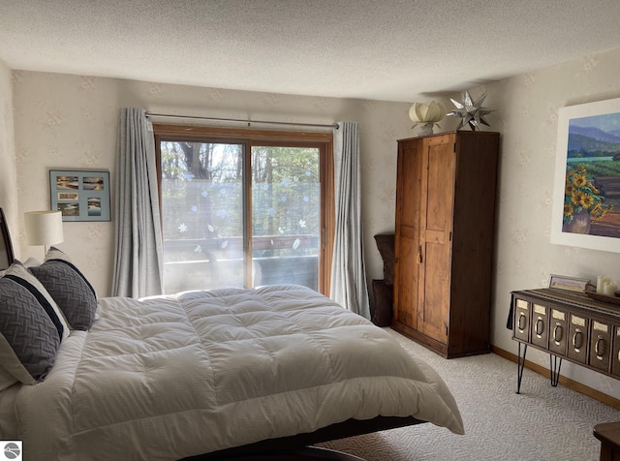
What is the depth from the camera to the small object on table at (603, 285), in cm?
311.2
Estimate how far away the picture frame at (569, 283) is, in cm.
341.4
